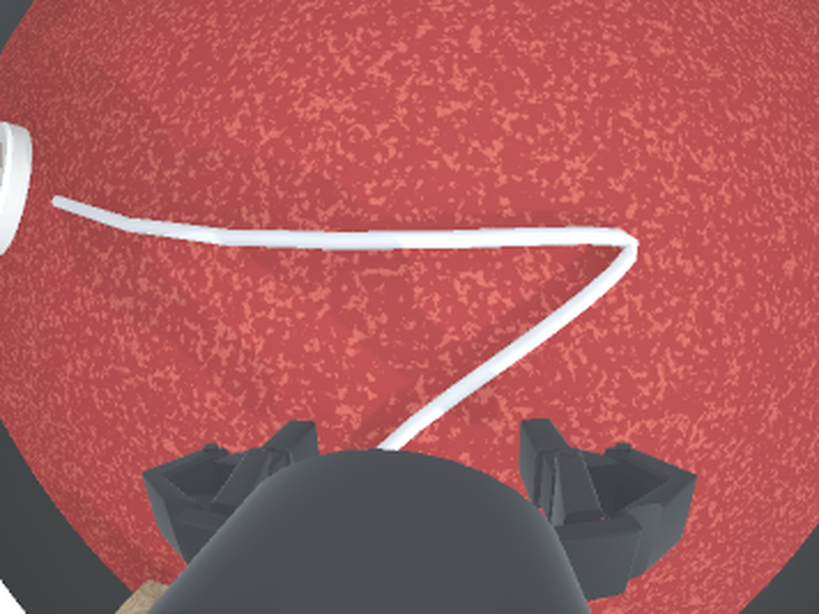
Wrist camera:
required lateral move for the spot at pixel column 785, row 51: right
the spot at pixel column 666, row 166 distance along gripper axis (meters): 0.011
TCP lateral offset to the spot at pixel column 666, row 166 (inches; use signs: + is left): -3.7
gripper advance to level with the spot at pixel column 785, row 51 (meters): 0.010
